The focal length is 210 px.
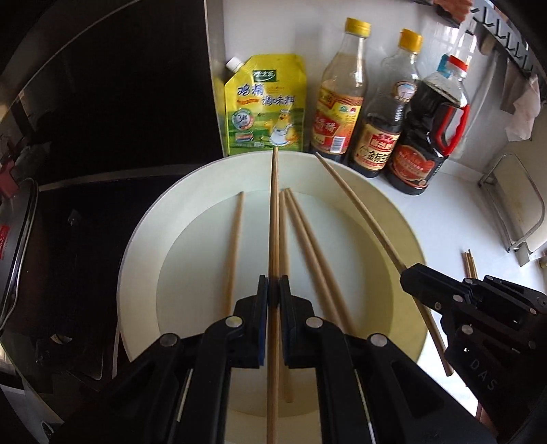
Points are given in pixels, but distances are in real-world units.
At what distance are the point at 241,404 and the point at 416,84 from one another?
42.2 centimetres

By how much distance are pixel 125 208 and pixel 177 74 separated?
223 mm

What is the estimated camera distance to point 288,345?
0.071 meters

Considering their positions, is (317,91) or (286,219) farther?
(317,91)

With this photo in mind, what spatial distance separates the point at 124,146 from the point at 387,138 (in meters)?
0.422

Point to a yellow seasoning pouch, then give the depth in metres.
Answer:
(265, 102), 0.284 metres

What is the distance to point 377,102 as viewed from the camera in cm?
22.9

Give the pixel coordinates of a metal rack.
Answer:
[519,204]

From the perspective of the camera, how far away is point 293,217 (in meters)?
0.247

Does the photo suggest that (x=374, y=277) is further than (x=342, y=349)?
Yes

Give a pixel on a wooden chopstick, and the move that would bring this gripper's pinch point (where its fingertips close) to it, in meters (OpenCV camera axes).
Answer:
(273, 212), offset (0.001, -0.047, 0.025)

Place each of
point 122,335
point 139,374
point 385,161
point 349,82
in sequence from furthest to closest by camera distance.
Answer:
point 385,161 > point 349,82 > point 122,335 > point 139,374

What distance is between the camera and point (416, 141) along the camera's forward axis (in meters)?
0.245

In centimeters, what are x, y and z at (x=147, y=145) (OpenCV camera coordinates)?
(-20.2, -13.5, 27.5)

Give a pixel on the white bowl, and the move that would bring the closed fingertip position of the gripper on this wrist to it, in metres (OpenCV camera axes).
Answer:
(136, 273), offset (-0.130, 0.008, 0.035)

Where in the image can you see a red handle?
(459,132)

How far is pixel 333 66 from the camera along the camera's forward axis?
0.202 m

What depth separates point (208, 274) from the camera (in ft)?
0.690

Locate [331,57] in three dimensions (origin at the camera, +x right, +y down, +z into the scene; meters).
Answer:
(0.087, -0.257, 0.226)

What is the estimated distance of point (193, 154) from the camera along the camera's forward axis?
30.0 cm

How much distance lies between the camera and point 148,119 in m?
0.236

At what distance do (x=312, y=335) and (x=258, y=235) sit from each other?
17.1cm
